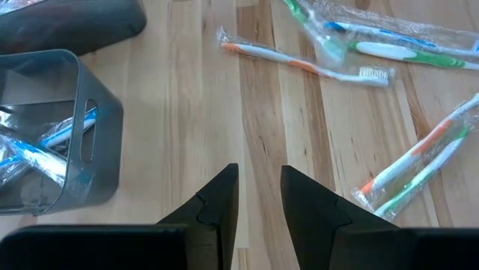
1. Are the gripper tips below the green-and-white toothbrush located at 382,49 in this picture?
Yes.
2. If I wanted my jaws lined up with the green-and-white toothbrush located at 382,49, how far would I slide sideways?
Close to 145 mm right.
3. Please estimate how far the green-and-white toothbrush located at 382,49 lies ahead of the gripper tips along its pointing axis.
Looks like 188 mm.
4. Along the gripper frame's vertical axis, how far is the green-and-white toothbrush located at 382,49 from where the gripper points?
You need 55 mm up.
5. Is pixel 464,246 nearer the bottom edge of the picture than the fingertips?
Yes.
